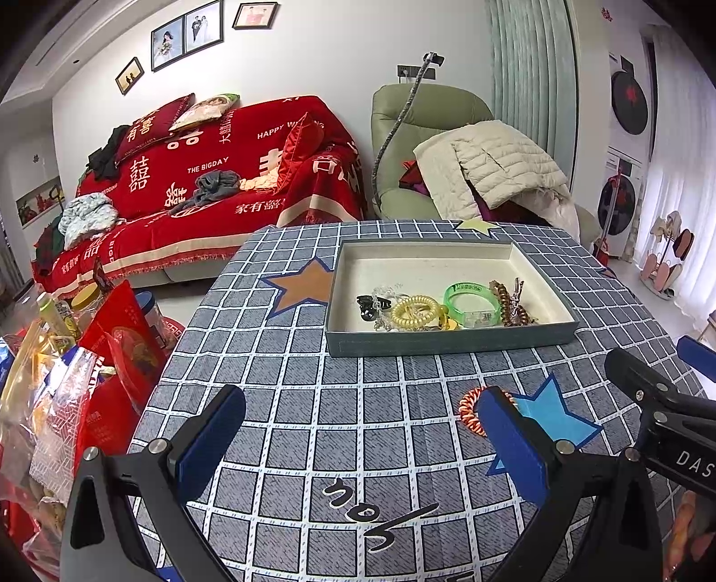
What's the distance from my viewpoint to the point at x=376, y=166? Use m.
0.910 meters.
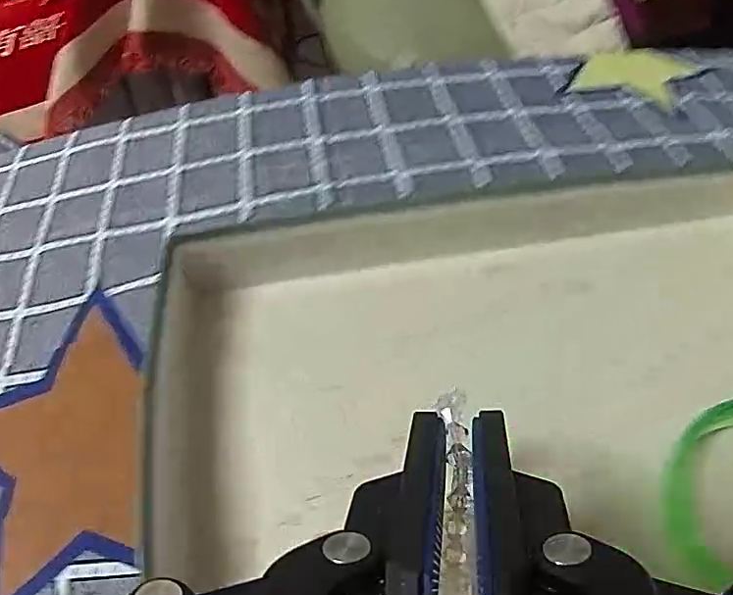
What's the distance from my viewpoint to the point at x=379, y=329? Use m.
0.233 meters.
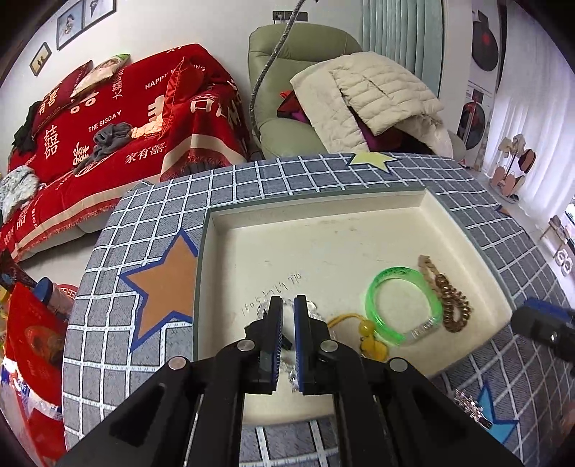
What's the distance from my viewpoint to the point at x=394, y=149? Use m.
0.601 meters.
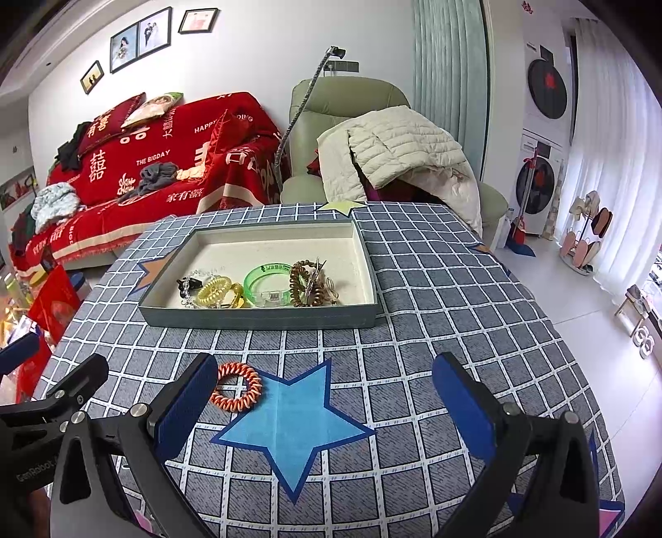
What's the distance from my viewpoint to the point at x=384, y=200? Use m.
0.749 meters.
